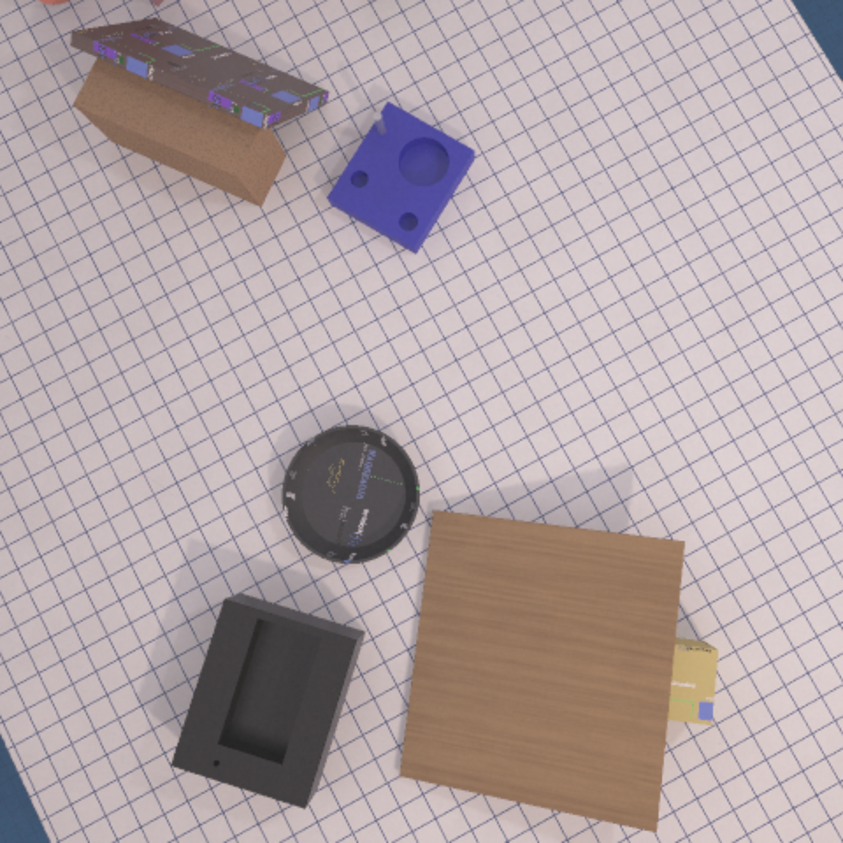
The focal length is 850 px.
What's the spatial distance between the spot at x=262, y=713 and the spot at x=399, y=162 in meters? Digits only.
0.386

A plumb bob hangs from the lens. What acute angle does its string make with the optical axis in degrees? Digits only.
8

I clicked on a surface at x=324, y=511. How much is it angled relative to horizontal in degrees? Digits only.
0

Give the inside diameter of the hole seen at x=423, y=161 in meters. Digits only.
0.036

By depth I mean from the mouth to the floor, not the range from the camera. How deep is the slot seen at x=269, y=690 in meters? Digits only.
0.018

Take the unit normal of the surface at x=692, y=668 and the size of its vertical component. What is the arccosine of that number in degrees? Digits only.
0

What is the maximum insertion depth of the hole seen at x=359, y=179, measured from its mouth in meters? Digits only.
0.008

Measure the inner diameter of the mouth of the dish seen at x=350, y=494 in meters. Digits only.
0.088

